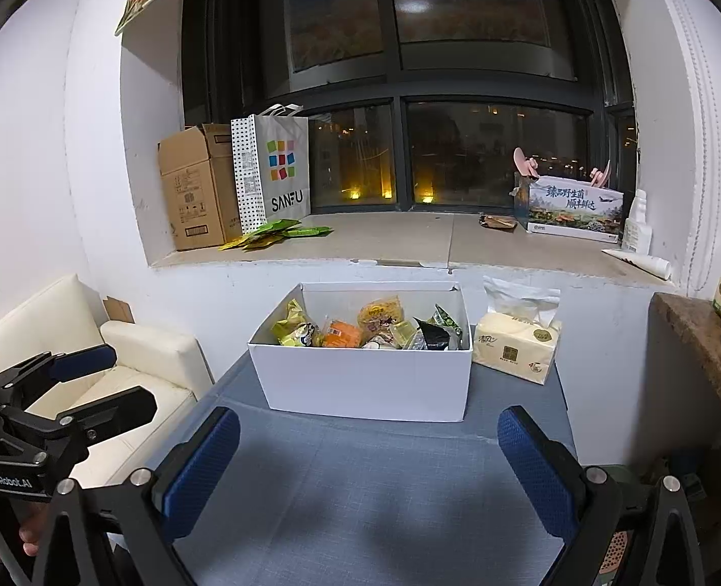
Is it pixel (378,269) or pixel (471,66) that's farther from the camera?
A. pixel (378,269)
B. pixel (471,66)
B.
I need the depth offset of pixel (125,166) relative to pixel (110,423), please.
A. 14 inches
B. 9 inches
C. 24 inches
C.
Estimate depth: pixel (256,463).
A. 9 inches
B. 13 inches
B.
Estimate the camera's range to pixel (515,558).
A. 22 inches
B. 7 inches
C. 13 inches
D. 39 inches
B.
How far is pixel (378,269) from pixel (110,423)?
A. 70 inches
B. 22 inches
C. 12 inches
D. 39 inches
B.
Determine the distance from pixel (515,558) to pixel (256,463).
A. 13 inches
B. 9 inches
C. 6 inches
A.
